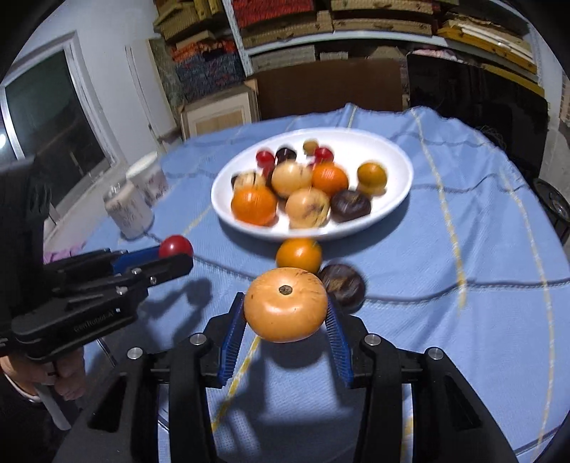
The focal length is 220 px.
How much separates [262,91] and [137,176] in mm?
1103

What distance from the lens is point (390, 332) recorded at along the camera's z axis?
142 mm

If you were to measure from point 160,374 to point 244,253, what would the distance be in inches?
6.84

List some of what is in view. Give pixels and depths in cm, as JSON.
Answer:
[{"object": "pale orange persimmon-like fruit", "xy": [285, 308], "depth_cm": 10.2}, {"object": "plate", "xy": [399, 199], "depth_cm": 18.4}, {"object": "dark fruit", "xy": [342, 285], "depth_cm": 15.8}]

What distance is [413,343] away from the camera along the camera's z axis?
12.5 centimetres

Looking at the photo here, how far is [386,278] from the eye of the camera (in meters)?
0.174

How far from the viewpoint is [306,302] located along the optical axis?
10.4cm

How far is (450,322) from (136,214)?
1.340ft

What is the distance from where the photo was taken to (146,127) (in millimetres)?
1123

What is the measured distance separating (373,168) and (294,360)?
0.670 ft

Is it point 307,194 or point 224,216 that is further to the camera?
point 224,216

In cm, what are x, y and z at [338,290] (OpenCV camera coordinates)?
(3.9, 3.5, 15.6)

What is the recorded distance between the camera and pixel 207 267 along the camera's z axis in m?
0.227

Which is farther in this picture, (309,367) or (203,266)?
(203,266)

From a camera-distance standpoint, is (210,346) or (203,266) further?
(203,266)

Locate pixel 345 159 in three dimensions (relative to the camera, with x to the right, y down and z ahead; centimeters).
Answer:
(8.8, -12.6, 30.6)

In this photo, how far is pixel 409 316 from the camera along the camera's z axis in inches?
5.66

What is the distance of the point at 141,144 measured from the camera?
3.720 feet
